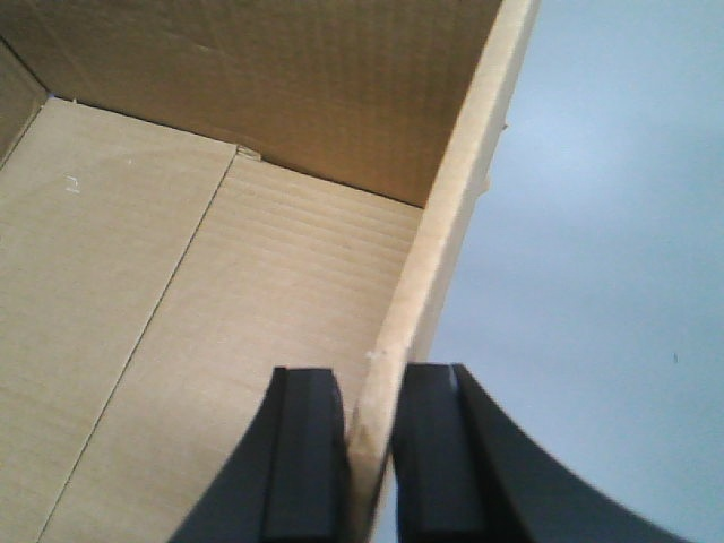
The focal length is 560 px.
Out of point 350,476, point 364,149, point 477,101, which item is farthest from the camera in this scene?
point 364,149

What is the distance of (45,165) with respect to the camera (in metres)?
0.36

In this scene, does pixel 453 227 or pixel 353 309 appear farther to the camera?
pixel 353 309

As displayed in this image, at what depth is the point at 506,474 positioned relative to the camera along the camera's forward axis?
0.241ft

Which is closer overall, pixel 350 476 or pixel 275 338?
pixel 350 476

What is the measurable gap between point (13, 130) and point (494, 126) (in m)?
0.35

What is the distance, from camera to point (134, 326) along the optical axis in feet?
1.05

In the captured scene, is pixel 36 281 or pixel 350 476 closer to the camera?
pixel 350 476

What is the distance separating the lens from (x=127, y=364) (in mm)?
311

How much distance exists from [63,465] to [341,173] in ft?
0.71

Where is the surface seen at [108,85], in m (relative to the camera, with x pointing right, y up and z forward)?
(-0.154, 0.103, 0.342)

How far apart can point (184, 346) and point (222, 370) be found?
2.7 cm

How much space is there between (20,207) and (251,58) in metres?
0.19

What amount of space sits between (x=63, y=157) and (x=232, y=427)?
8.20 inches

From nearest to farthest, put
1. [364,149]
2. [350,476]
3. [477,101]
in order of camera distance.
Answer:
1. [350,476]
2. [477,101]
3. [364,149]

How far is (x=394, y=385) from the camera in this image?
0.314 feet

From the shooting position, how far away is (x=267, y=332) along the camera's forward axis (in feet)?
1.02

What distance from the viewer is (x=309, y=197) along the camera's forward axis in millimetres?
343

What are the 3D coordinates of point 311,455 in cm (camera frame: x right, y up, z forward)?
(-0.7, -2.9, 8.2)

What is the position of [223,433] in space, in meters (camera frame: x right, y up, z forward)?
(-0.072, -0.093, 0.292)

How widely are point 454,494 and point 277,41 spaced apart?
22.2cm

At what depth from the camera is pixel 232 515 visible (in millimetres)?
70

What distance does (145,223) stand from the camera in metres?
0.34
